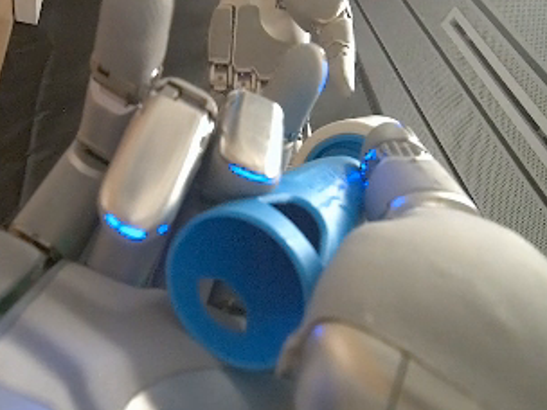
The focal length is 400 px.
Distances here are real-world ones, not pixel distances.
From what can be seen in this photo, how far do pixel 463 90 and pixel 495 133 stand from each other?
16.2 centimetres

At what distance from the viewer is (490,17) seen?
131.7cm

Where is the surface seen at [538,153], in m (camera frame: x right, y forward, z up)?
(0.644, 1.193, 0.123)

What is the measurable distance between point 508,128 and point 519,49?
7.78 inches

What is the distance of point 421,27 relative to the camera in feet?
4.899

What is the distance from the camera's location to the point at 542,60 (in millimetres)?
1203

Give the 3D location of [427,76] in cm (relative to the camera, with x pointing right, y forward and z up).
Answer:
(47.8, 145.3, 39.3)

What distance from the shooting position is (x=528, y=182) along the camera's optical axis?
1.207 meters

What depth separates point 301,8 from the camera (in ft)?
1.098

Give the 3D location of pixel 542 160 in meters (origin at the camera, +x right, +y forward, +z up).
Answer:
(0.648, 1.186, 0.105)

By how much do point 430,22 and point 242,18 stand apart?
1.303m

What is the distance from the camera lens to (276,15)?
1.127ft

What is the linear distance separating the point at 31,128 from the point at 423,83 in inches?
49.63

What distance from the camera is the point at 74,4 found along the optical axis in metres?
0.776

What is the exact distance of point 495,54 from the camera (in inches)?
50.94

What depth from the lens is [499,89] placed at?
127.9cm

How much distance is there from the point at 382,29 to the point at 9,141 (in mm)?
1424
